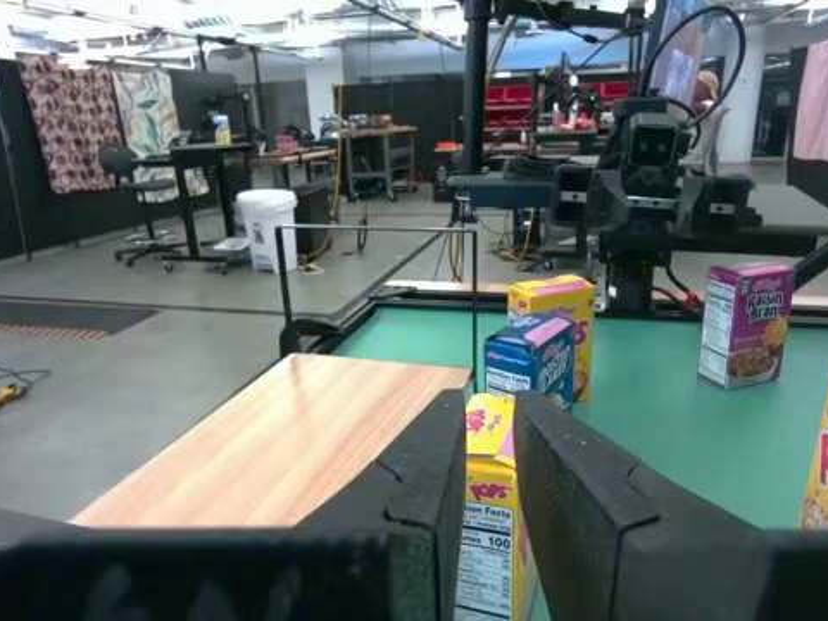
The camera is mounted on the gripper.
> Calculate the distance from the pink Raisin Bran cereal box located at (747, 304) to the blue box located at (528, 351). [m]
Estimated: 0.292 meters.
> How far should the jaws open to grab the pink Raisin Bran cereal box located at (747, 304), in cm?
8.2 centimeters, roughly.
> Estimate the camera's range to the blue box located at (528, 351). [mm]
Its depth is about 383 millimeters.
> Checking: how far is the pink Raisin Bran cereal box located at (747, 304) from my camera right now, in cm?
54.5 centimeters, roughly.
